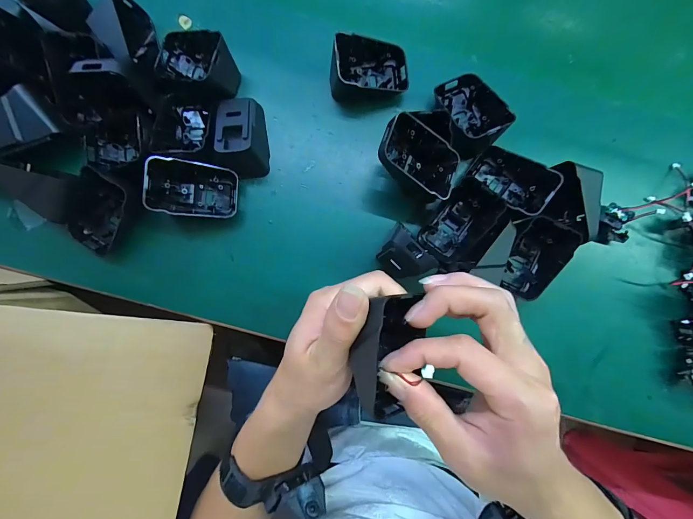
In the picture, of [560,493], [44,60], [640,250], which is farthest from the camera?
[640,250]

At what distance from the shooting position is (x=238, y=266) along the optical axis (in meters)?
0.304

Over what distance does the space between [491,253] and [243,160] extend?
0.222m

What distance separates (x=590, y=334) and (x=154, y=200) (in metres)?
0.398

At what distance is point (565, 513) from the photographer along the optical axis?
0.614ft

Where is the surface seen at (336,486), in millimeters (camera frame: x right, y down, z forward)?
(-10, 226, 323)

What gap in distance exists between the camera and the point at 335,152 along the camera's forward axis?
30.0cm

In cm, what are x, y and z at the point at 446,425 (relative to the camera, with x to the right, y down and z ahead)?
(5.4, 9.0, 17.7)

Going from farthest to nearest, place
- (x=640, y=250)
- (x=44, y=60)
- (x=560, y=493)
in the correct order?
1. (x=640, y=250)
2. (x=44, y=60)
3. (x=560, y=493)

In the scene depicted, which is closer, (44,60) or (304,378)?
(304,378)

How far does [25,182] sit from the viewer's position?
249 millimetres

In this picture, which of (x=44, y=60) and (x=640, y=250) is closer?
(x=44, y=60)

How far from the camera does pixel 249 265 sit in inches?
11.99

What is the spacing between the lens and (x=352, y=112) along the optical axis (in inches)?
12.06

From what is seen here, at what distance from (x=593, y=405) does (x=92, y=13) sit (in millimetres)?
550

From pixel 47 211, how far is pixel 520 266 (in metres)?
0.404

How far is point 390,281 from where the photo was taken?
0.693 feet

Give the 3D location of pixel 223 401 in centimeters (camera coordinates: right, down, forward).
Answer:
(-11.5, 13.3, 30.6)

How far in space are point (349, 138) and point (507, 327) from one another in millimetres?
213

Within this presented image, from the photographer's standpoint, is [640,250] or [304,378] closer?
[304,378]

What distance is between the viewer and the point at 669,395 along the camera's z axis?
29.8cm

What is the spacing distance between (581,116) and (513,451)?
32.1cm

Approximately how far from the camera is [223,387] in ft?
1.005
